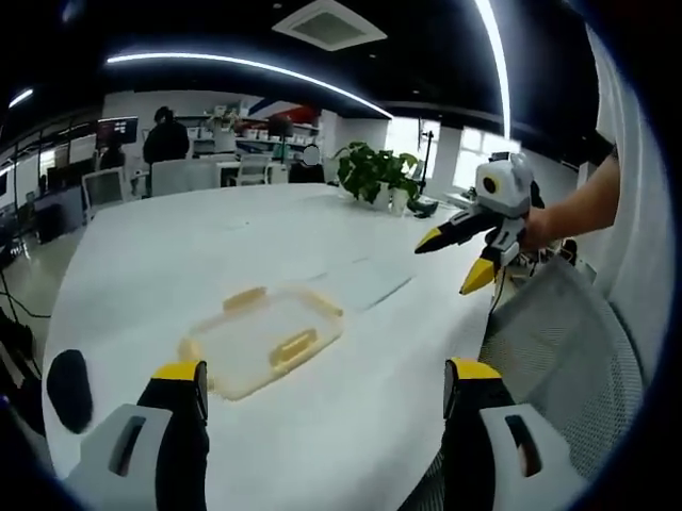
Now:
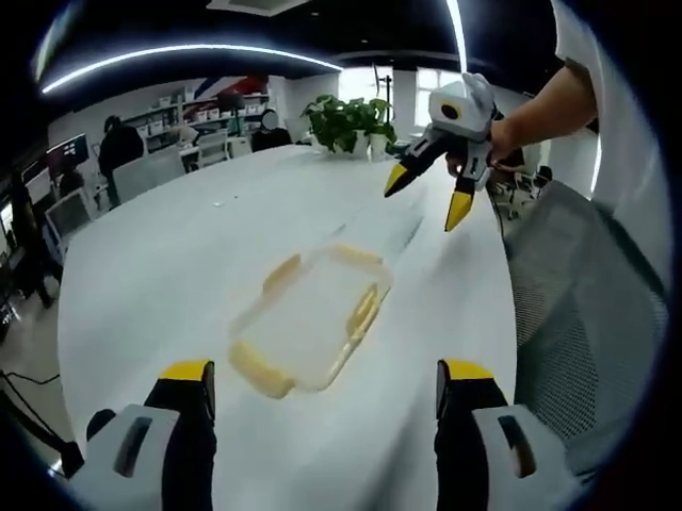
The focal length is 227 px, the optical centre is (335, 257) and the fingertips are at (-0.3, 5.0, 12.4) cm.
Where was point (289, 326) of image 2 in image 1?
[232, 343]
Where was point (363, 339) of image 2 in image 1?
[290, 373]
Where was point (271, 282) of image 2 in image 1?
[232, 304]
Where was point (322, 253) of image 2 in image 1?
[289, 293]
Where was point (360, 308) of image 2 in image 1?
[288, 345]
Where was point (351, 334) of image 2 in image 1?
[274, 365]
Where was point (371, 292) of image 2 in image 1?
[305, 335]
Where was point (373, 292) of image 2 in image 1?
[308, 335]
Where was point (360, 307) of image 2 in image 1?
[288, 344]
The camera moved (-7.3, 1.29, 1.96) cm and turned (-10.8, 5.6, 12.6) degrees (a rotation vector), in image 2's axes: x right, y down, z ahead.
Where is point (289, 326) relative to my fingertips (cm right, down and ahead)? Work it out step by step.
Same point in image 1: (232, 343)
Lens distortion: too large to triangulate
Depth by eye ≈ 20.7 cm
Right of the camera ≈ -4.4 cm
Down from the camera ≈ 6.6 cm
From the fingertips = (right, down, depth) - fingertips = (-4.4, 6.6, 20.7) - (-0.3, 5.0, 12.4) = (-4.1, 1.6, 8.3) cm
Would closing now pinch that exact spot? no
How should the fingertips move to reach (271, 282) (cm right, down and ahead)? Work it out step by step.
Same point in image 1: (232, 304)
Lens distortion: too large to triangulate
Depth by eye ≈ 22.4 cm
Right of the camera ≈ -6.5 cm
Down from the camera ≈ 2.5 cm
From the fingertips = (right, down, depth) - fingertips = (-6.5, 2.5, 22.4) - (-0.3, 5.0, 12.4) = (-6.2, -2.5, 10.0) cm
Would closing now pinch that exact spot? no
